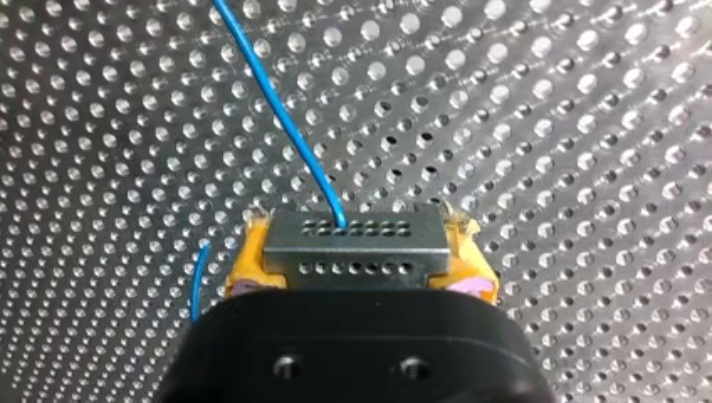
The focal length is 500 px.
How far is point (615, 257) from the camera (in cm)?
28.2
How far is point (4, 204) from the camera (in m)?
0.38
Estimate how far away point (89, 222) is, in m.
0.36
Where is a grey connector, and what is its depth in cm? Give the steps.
Pixel: (353, 235)
Edges: (264, 245), (447, 245)
Apparent span = 447 - 264 = 183 px
Physical span ≈ 4.2 cm
Depth = focal length * physical span / apparent span = 500 * 4.2 / 183 = 11.5 cm
